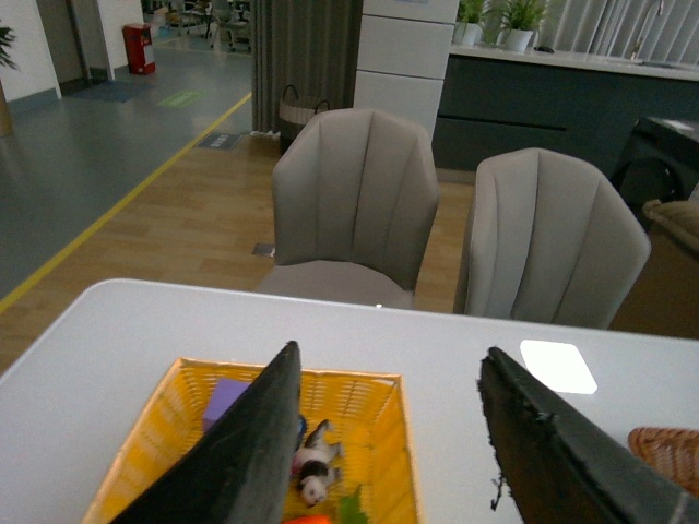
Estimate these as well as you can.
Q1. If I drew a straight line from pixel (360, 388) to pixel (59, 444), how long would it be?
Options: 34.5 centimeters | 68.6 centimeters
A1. 34.5 centimeters

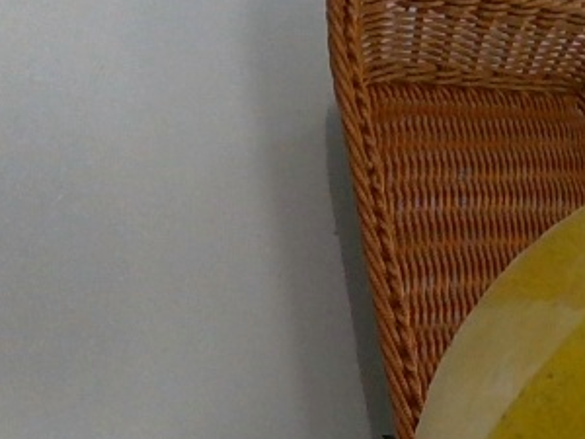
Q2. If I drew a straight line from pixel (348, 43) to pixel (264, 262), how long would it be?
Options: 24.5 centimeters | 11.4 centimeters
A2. 11.4 centimeters

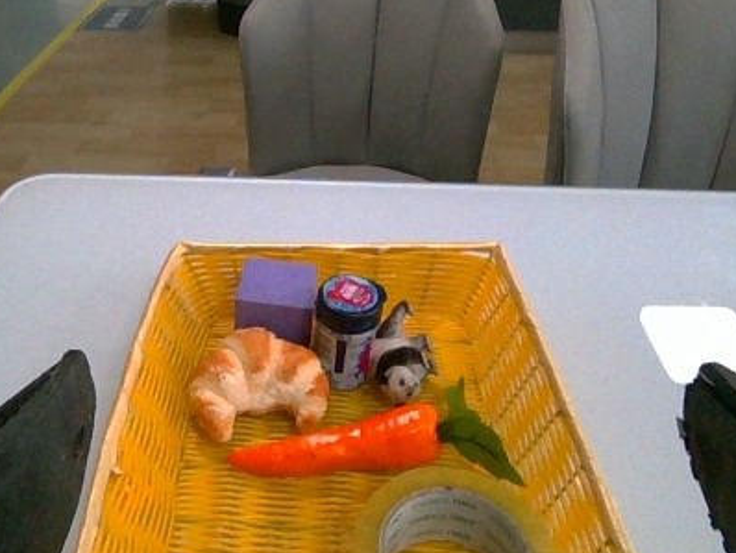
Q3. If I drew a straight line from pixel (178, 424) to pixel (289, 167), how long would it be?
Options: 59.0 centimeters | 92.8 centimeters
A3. 92.8 centimeters

